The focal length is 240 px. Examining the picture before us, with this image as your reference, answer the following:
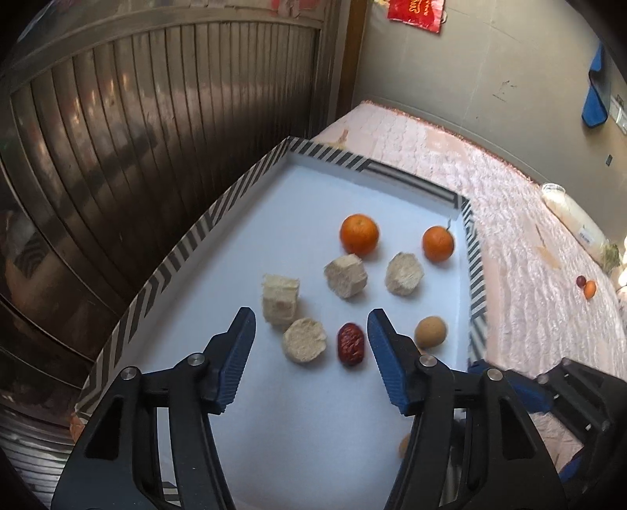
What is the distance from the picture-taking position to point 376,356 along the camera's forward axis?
10.3cm

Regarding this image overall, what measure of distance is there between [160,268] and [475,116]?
0.872m

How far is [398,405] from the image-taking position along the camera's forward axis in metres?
0.067

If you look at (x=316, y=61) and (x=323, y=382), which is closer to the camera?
(x=323, y=382)

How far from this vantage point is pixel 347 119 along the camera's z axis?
0.419 m

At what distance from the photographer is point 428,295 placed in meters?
0.184

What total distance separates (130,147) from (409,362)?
28.9 centimetres

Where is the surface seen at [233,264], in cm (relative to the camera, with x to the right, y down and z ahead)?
(-6.1, 0.6, 18.8)

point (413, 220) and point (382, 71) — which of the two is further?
point (382, 71)

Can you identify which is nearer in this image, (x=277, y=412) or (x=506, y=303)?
(x=277, y=412)

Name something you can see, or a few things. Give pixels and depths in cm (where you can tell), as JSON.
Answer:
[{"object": "squarish pale block", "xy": [280, 299], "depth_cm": 14.2}, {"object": "small orange fruit", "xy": [589, 289]}, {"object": "round pale chunk", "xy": [304, 341], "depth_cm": 14.0}, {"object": "ribbed metal shutter", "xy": [137, 137], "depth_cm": 18.3}, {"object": "dark red date", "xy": [350, 344], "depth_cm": 14.2}, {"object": "tan round fruit", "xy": [430, 332], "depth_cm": 14.6}]

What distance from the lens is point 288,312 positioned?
14.3cm

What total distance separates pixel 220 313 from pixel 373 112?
0.526 m

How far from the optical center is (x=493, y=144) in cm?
56.3

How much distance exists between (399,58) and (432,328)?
78.1 cm

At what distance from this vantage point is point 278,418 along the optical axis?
122mm

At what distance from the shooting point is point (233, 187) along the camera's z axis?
0.193 metres

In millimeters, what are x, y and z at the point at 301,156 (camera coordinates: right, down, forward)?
(-10, -118, 270)
